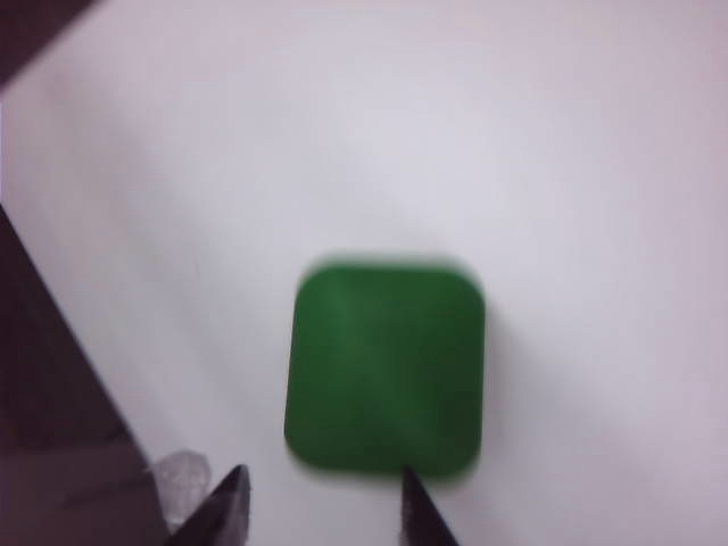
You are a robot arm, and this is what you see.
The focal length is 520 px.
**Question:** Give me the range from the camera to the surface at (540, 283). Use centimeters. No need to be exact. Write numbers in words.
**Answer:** twenty-six centimetres

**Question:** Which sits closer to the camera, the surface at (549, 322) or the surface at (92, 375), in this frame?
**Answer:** the surface at (549, 322)

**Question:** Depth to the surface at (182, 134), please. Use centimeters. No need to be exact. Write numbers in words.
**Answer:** thirty-three centimetres

